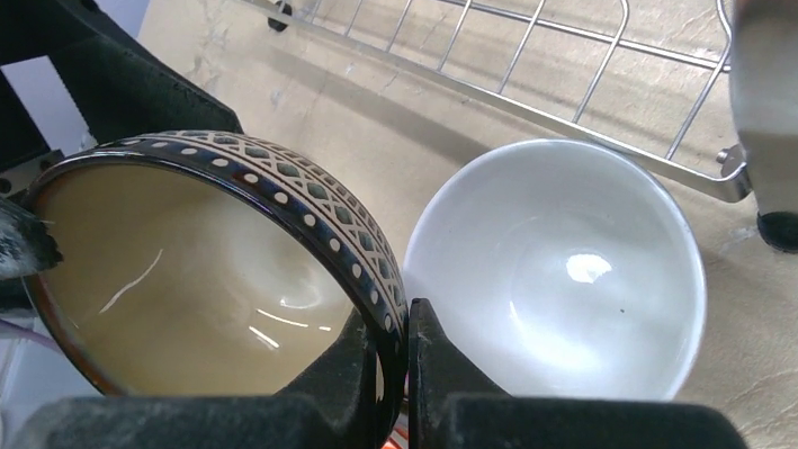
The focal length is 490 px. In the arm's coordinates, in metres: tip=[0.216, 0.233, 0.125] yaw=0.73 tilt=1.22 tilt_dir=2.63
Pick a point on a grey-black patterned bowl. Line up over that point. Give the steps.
Grey-black patterned bowl: pixel (239, 163)
Where the gripper would land: (550, 322)
Gap right in the image: about 0.009 m, ignoring height (the point only appears left of the landing spot because of the viewpoint)
Gap up in the image: about 0.025 m
Image right, in the arm's axes = (cos(yaw), sin(yaw)) = (cos(0.73), sin(0.73)) = (0.745, 0.667)
Image up, in the arm's axes = (-sin(yaw), cos(yaw)) = (-0.667, 0.745)
Move = gap right * image right + gap up * image up = 0.009 * (0.745, 0.667) + 0.025 * (-0.667, 0.745) = (-0.010, 0.025) m
New position = tip + move = (0.216, 0.233) + (-0.010, 0.025) = (0.206, 0.258) m
Distance to move = sqrt((-0.010)^2 + 0.025^2) = 0.027 m
Already lined up (within 0.02 m)? 0.027 >= 0.02, so no
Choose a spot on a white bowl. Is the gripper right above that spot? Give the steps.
White bowl: pixel (553, 262)
Where the gripper would land: (550, 322)
Gap right in the image: about 0.003 m
Gap up in the image: about 0.028 m
Image right, in the arm's axes = (cos(yaw), sin(yaw)) = (cos(0.73), sin(0.73)) = (0.745, 0.667)
Image up, in the arm's axes = (-sin(yaw), cos(yaw)) = (-0.667, 0.745)
Move = gap right * image right + gap up * image up = 0.003 * (0.745, 0.667) + 0.028 * (-0.667, 0.745) = (-0.016, 0.023) m
New position = tip + move = (0.216, 0.233) + (-0.016, 0.023) = (0.200, 0.256) m
Distance to move = sqrt((-0.016)^2 + 0.023^2) = 0.028 m
Lined up (within 0.02 m)? 0.028 >= 0.02, so no
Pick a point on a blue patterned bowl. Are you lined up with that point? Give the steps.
Blue patterned bowl: pixel (278, 186)
Where the gripper would land: (550, 322)
Gap right in the image: about 0.016 m, ignoring height (the point only appears left of the landing spot because of the viewpoint)
Gap up in the image: about 0.021 m
Image right, in the arm's axes = (cos(yaw), sin(yaw)) = (cos(0.73), sin(0.73)) = (0.745, 0.667)
Image up, in the arm's axes = (-sin(yaw), cos(yaw)) = (-0.667, 0.745)
Move = gap right * image right + gap up * image up = 0.016 * (0.745, 0.667) + 0.021 * (-0.667, 0.745) = (-0.002, 0.026) m
New position = tip + move = (0.216, 0.233) + (-0.002, 0.026) = (0.214, 0.259) m
Distance to move = sqrt((-0.002)^2 + 0.026^2) = 0.026 m
Lined up (within 0.02 m)? 0.026 >= 0.02, so no
